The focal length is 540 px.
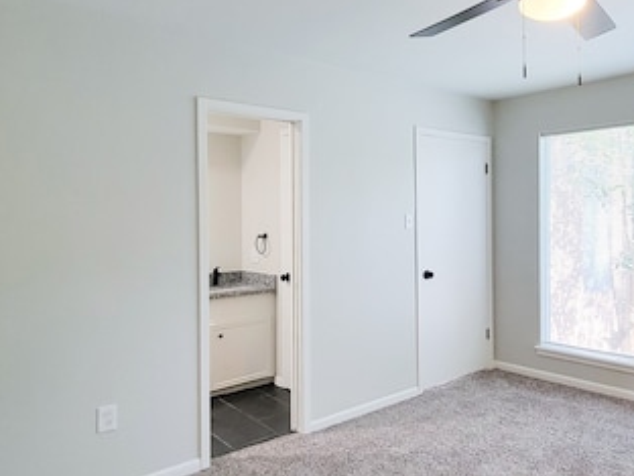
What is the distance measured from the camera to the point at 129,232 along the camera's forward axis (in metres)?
3.11

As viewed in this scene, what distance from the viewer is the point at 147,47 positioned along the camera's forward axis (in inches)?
123

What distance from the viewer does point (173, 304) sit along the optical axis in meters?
3.25

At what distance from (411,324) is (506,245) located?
3.95 ft

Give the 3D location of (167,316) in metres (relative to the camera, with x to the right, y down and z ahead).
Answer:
(-0.75, 0.42, 3.24)

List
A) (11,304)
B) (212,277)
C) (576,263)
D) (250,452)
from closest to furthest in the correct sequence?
1. (11,304)
2. (250,452)
3. (576,263)
4. (212,277)

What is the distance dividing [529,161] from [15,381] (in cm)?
375

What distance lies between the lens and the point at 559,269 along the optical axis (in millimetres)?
4301

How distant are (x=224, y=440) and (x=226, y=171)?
2.41 metres

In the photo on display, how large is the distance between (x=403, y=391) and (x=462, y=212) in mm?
1551

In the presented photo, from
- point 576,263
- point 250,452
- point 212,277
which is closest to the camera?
point 250,452

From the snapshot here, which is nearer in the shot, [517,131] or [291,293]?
[291,293]

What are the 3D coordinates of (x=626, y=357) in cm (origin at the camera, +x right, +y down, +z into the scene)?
(238, 92, 378)

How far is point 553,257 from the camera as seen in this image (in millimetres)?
4353

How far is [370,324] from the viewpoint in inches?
158

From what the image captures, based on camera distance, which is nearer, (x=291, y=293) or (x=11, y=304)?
(x=11, y=304)

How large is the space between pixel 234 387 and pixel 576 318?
285cm

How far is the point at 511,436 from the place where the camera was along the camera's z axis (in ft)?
10.8

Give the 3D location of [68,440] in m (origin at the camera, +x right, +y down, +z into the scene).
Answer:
(-1.13, 0.96, 2.99)

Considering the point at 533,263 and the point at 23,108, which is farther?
the point at 533,263

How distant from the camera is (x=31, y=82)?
2.86 m

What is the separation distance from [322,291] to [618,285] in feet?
7.42

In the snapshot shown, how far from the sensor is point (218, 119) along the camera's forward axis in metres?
4.53
